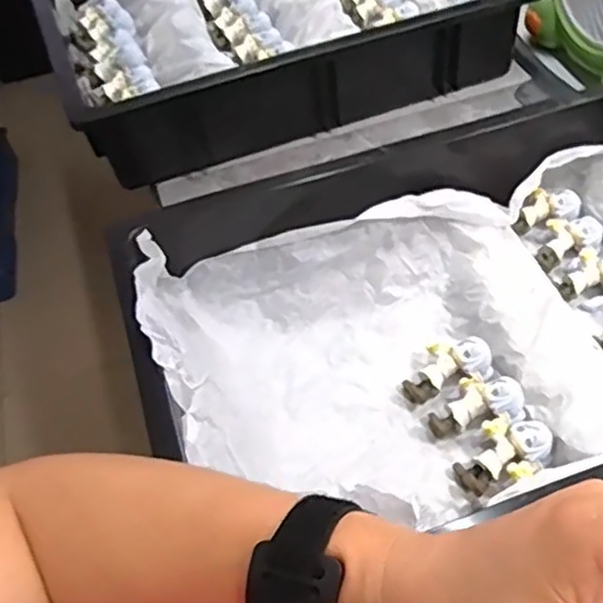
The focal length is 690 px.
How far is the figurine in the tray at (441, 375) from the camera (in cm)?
46.8
